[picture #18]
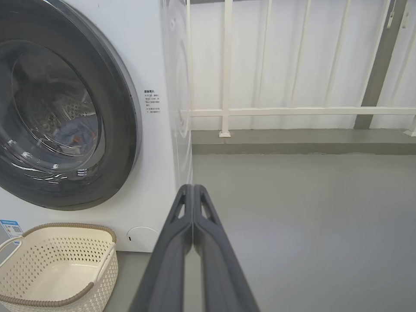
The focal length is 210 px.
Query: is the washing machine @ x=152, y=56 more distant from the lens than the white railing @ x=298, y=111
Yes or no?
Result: No.
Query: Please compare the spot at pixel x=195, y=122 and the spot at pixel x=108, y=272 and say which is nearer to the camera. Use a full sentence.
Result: Comparing the spot at pixel x=195, y=122 and the spot at pixel x=108, y=272, the smaller distance from the camera belongs to the spot at pixel x=108, y=272.
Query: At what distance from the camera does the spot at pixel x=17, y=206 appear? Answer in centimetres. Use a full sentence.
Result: Along the camera's viewing axis, the spot at pixel x=17, y=206 is 51.6 cm out.
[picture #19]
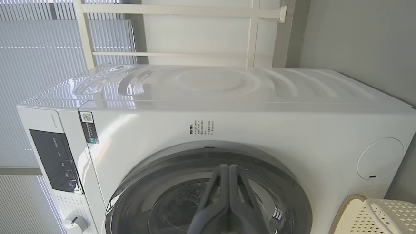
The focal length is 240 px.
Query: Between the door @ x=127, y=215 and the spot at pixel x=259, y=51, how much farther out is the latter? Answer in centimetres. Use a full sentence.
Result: Relative to the door @ x=127, y=215, the spot at pixel x=259, y=51 is further back by 62.6 cm.
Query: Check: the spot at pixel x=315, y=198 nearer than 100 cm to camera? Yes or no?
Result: Yes.
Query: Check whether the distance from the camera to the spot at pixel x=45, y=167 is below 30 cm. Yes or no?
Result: No.
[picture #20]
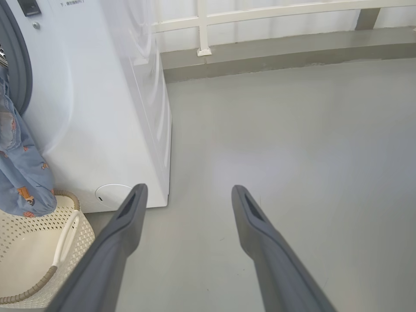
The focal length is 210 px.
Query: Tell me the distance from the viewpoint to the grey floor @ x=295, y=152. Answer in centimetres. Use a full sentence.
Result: The camera sees the grey floor @ x=295, y=152 at a depth of 62.3 cm.
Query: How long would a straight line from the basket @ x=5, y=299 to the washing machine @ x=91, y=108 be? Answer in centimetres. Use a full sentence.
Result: Measured point to point, the basket @ x=5, y=299 and the washing machine @ x=91, y=108 are 30.7 cm apart.
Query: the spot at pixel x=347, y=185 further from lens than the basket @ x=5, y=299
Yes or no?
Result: Yes.
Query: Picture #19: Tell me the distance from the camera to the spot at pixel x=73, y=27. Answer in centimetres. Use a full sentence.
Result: The distance from the camera to the spot at pixel x=73, y=27 is 110.0 cm.
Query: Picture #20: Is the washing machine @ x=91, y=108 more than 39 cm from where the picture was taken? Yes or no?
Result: No.
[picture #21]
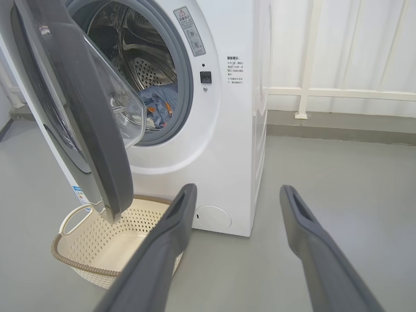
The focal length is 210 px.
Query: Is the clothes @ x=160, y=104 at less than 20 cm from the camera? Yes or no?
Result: No.
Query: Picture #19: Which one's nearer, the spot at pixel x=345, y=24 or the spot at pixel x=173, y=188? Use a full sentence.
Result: Comparing how far the spot at pixel x=345, y=24 and the spot at pixel x=173, y=188 are from the camera, the nearer is the spot at pixel x=173, y=188.
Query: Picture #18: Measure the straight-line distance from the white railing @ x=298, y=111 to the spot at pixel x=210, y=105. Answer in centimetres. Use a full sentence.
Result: A straight line from the white railing @ x=298, y=111 to the spot at pixel x=210, y=105 would be 46.2 cm long.
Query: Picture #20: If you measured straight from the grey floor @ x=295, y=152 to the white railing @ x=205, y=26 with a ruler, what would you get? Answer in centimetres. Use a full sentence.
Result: The straight-line distance between the grey floor @ x=295, y=152 and the white railing @ x=205, y=26 is 62.8 cm.
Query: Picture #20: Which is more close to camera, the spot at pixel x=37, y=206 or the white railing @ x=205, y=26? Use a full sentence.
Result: Comparing the spot at pixel x=37, y=206 with the white railing @ x=205, y=26, the nearer to the camera is the spot at pixel x=37, y=206.
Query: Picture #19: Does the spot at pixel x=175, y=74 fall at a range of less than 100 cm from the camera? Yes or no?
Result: Yes.
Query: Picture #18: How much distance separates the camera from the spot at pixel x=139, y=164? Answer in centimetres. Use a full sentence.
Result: The spot at pixel x=139, y=164 is at a depth of 45.5 cm.
